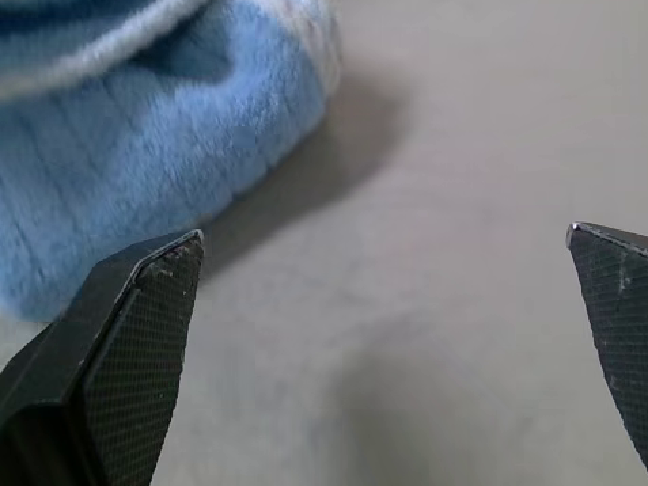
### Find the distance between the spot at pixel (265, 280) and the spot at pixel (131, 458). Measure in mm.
80 millimetres

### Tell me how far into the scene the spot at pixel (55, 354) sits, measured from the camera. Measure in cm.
6.3 centimetres

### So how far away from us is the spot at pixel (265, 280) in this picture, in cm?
14.9 centimetres

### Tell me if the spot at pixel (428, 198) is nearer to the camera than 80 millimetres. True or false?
false

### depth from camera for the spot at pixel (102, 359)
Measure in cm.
6.3 centimetres

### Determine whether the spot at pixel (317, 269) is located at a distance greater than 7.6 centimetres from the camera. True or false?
true

